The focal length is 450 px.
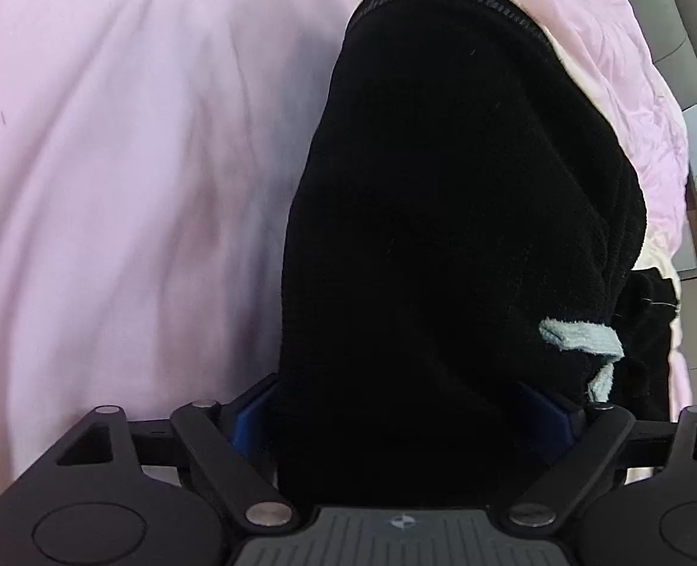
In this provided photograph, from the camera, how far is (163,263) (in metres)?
0.129

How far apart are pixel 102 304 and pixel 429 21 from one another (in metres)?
0.119

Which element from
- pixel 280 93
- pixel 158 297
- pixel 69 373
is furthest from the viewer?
pixel 280 93

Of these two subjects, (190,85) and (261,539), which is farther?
(190,85)

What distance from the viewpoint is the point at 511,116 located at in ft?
0.360

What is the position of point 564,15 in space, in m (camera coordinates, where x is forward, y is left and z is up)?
(0.427, -0.259, 0.334)

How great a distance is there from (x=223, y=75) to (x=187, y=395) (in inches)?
4.34

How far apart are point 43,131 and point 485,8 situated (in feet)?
0.421

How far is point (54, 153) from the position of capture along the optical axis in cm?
9.7

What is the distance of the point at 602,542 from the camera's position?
4.8 cm

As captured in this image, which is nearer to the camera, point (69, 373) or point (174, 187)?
point (69, 373)

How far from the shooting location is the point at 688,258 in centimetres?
147.3

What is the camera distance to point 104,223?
0.109 meters

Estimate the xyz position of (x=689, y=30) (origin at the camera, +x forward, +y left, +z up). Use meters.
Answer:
(0.805, -0.926, 0.710)

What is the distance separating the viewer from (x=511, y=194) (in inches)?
4.32

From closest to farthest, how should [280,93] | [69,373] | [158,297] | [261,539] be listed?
[261,539], [69,373], [158,297], [280,93]

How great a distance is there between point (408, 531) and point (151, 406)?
3.69 inches

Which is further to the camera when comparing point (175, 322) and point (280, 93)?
point (280, 93)

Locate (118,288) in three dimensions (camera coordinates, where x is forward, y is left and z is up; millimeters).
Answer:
(115, 66, -2)

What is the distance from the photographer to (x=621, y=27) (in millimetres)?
559

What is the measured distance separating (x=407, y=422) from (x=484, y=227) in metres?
0.052

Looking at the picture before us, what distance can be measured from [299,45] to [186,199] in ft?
0.295

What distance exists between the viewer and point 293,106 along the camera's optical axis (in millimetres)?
166
